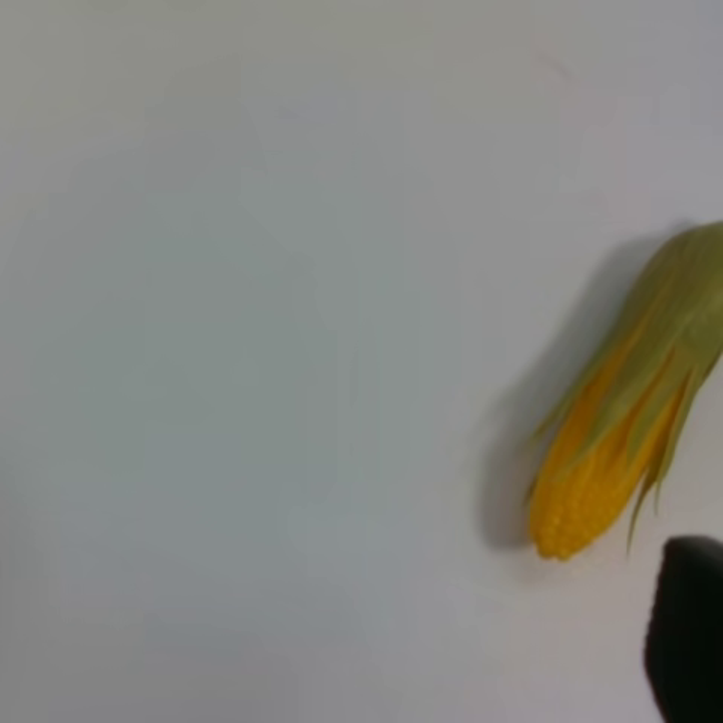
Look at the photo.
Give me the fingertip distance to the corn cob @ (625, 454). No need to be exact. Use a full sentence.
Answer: The corn cob @ (625, 454) lies roughly 31cm from the fingertips.
